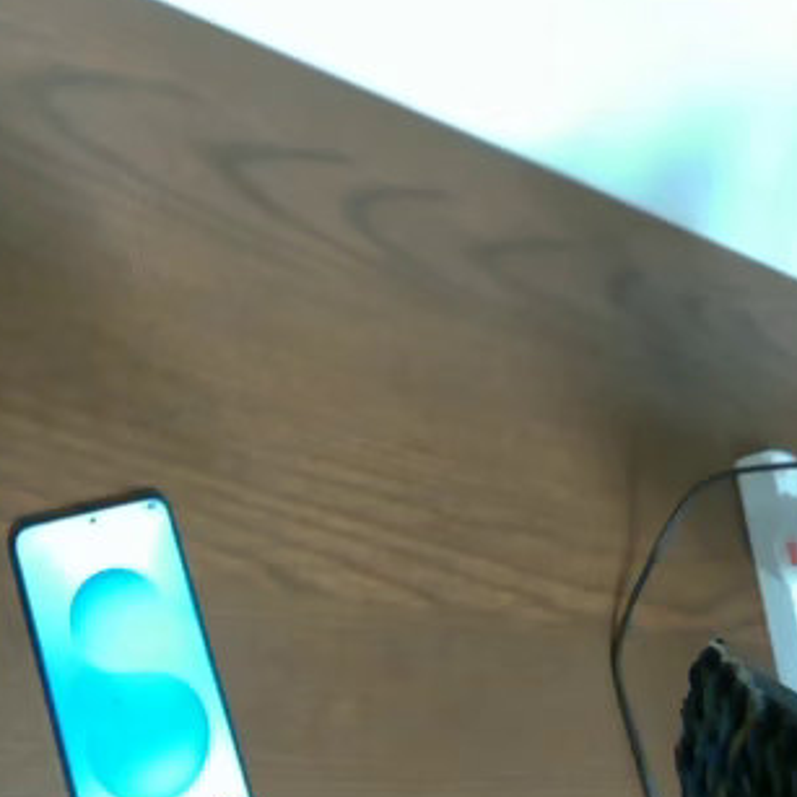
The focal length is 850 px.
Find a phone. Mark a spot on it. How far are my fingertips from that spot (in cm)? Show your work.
Where the fingertips would meet: at (291, 707), depth ≈ 9.5 cm
Phone: at (128, 676), depth ≈ 36.8 cm
Ahead = object depth − fingertip depth = 36.8 − 9.5 = 27.3 cm
Right of the fingertips ≈ -7.4 cm
Down from the fingertips ≈ 8.3 cm
Total distance = √(ahead² + right² + down²) = √(27.3² + (-7.4)² + 8.3²) = 29.5 cm
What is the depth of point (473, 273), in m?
0.578
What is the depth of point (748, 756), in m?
0.081
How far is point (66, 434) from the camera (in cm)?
40.0
